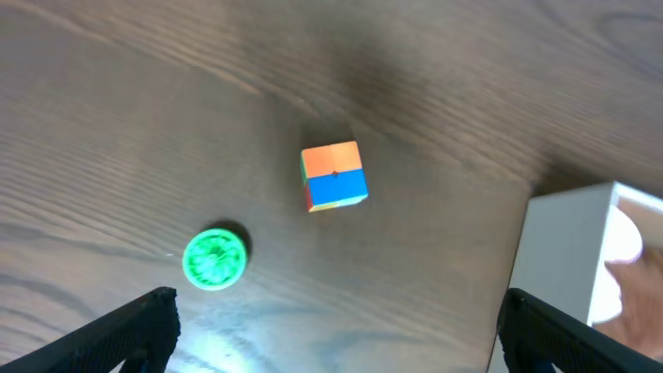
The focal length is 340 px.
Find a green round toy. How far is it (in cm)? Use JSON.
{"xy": [214, 253], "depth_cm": 28.6}
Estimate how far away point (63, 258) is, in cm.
29.0
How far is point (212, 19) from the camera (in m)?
0.348
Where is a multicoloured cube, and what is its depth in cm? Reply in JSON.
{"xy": [333, 172], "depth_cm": 28.7}
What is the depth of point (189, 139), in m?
0.323
